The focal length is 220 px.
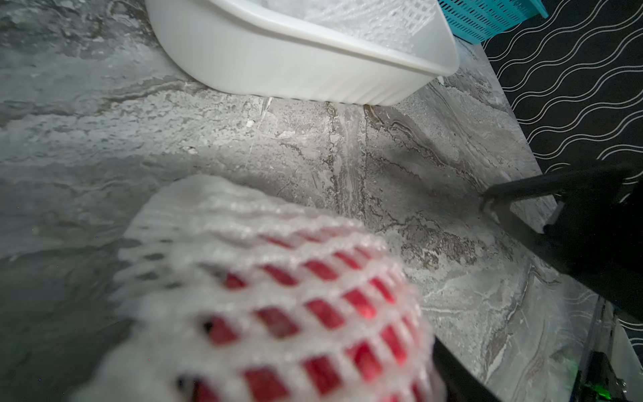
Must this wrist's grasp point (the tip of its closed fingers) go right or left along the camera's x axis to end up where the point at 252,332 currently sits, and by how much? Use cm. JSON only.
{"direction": "left", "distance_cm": 1.7}

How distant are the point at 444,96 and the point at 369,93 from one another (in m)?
0.206

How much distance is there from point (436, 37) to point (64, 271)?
0.293 metres

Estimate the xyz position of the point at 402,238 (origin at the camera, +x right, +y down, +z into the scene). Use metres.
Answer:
(0.073, 0.038, 0.190)

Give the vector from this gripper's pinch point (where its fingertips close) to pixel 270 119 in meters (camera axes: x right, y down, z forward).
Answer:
(-0.032, -0.097, 0.061)

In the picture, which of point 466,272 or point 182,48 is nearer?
point 182,48

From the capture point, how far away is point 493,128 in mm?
396

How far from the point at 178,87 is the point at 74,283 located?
0.100 meters

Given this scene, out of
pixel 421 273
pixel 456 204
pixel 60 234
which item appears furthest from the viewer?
pixel 456 204

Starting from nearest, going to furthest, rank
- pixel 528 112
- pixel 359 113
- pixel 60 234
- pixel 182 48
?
1. pixel 60 234
2. pixel 182 48
3. pixel 359 113
4. pixel 528 112

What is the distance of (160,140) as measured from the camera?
0.383 feet

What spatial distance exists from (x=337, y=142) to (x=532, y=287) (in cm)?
32.3

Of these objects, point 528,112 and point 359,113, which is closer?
point 359,113

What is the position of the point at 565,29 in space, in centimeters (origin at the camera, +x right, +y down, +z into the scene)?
(51.0, -30.7, 45.8)

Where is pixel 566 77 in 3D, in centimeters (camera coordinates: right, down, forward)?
(51.5, -21.7, 46.2)

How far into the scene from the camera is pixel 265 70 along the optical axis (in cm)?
12.4

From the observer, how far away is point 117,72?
115 millimetres

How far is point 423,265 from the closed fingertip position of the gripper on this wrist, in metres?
0.135

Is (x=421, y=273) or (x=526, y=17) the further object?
(x=526, y=17)

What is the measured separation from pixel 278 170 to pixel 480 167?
0.308 metres

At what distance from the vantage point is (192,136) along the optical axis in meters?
0.125

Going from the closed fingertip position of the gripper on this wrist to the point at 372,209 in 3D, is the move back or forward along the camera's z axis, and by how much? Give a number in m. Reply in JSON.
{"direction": "forward", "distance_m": 0.087}

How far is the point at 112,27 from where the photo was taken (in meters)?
0.120

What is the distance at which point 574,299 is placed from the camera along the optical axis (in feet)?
1.147

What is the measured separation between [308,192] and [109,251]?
10.4 centimetres

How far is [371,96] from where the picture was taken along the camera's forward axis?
0.196 metres

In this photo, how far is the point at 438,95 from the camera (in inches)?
12.38
